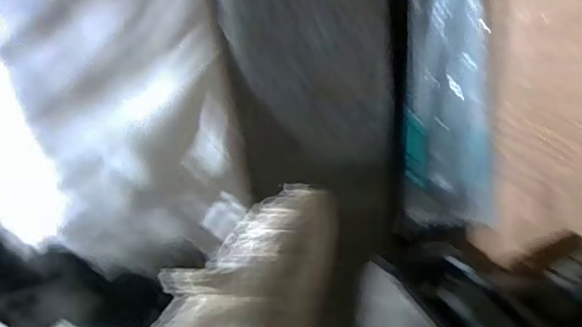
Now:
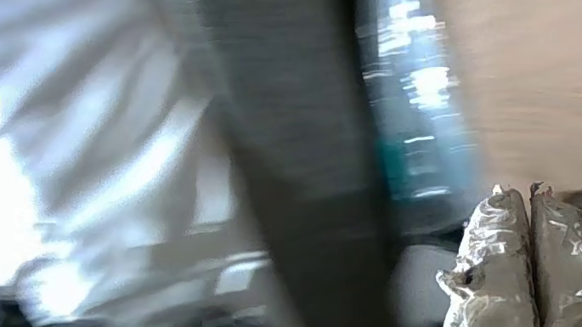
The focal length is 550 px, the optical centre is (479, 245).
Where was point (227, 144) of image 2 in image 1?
[231, 93]
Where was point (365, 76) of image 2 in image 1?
[407, 42]
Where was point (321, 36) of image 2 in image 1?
out of view
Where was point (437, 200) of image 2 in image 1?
[442, 190]
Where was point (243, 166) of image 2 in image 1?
[247, 116]
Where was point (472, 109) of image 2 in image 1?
[499, 110]
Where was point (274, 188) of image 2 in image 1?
[275, 143]
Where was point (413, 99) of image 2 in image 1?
[445, 80]
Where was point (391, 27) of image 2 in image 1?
[440, 3]
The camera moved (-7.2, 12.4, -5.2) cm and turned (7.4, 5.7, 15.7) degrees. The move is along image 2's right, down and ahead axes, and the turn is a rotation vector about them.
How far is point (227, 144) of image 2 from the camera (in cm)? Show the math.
In image 1: (231, 93)
Lens distortion: small
With the camera's turn undone = (231, 93) rotated by (-7.4, -5.7, -15.7) degrees = (144, 242)
Disparity in y = 242 - 144 = 98 px
Pixels from centre = 242 - 245 = -3 px
Depth = (focal length * move down - pixels from centre * move ahead) / disparity = (550 * 12.4 - (-3) * (-5.2)) / 98 = (6820 - 15.6) / 98 = 6804.4 / 98 = 69.4 cm
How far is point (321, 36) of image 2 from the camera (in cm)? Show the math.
In image 1: out of view, so can't triangulate
Estimated depth ≈ 77.6 cm
